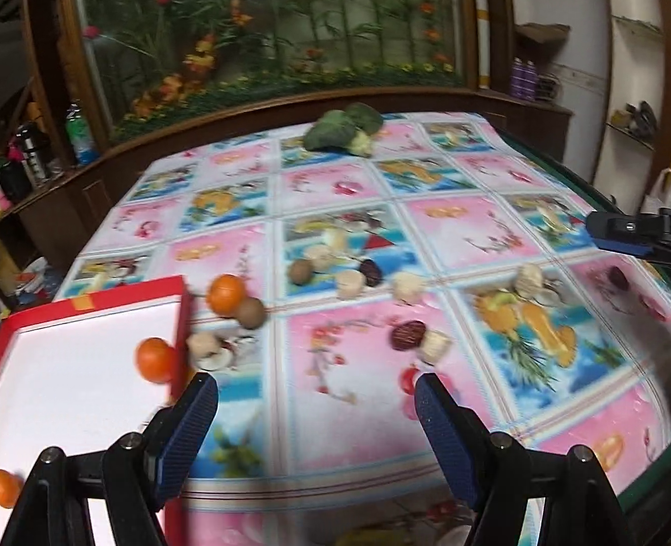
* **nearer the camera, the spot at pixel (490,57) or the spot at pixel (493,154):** The spot at pixel (493,154).
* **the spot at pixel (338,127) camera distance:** 49 cm.
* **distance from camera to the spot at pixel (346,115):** 49 cm.
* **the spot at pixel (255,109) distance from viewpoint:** 114 cm.
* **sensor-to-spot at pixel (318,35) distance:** 108 cm.
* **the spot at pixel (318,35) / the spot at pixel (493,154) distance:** 106 cm.
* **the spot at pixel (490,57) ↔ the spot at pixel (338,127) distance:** 140 cm.
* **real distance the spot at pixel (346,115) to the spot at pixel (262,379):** 45 cm.
